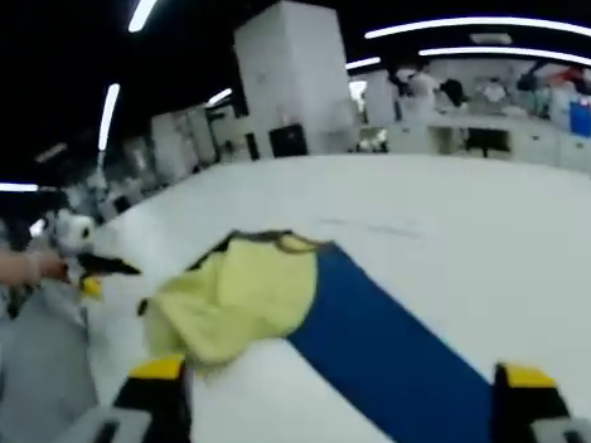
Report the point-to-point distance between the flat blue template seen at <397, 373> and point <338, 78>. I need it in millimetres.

3449 millimeters

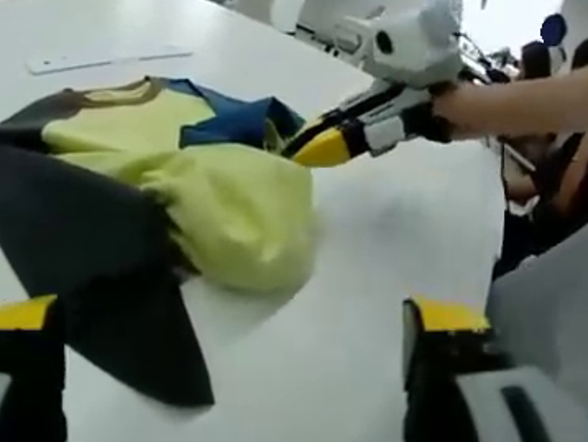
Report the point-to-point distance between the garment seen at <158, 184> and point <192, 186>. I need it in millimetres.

28 millimeters

